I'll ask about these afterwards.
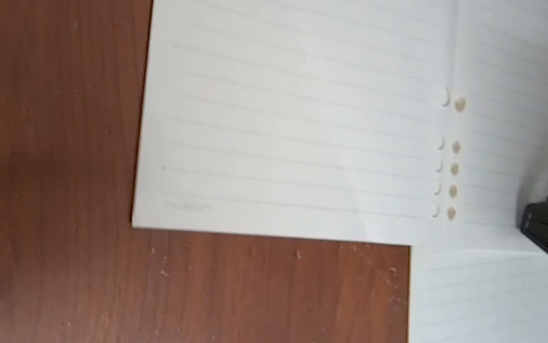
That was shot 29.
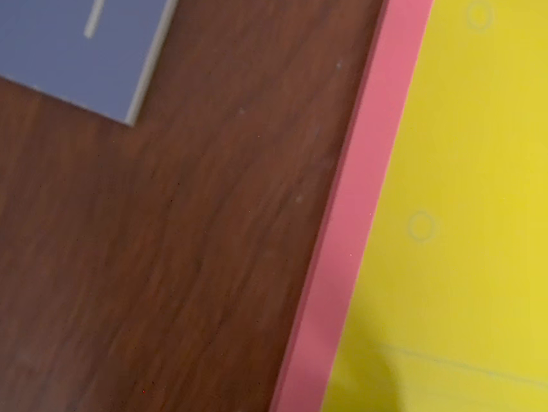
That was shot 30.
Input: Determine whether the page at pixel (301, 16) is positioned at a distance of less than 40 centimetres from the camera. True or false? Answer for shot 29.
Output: True
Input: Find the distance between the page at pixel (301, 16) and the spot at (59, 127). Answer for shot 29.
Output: The distance is about 10.3 centimetres.
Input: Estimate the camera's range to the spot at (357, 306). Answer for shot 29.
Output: 21.8 centimetres from the camera.
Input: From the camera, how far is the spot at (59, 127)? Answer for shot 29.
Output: It's roughly 13.8 centimetres from the lens.
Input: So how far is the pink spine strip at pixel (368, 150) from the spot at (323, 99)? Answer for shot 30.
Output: About 1.5 centimetres.
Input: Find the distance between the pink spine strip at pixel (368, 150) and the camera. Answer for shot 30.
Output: Depth: 9.6 centimetres.
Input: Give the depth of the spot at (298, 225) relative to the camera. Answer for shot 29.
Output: Roughly 19.7 centimetres from the viewpoint.
